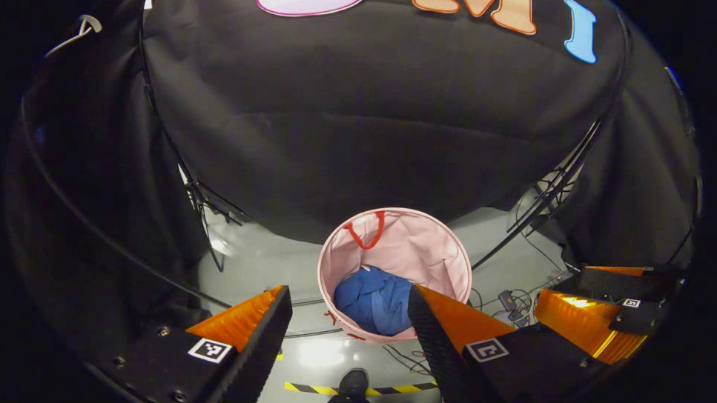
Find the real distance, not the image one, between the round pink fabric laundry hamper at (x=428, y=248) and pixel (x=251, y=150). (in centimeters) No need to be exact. About 62cm apart.
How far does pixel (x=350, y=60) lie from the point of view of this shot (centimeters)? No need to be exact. About 44cm.
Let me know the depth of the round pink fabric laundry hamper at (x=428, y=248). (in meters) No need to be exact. Roughly 0.67m from the viewpoint.
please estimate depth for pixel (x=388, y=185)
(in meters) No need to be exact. The camera is 0.76m from pixel (x=388, y=185).
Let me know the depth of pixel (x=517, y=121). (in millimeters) Estimated at 520mm.
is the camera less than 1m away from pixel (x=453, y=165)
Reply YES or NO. YES
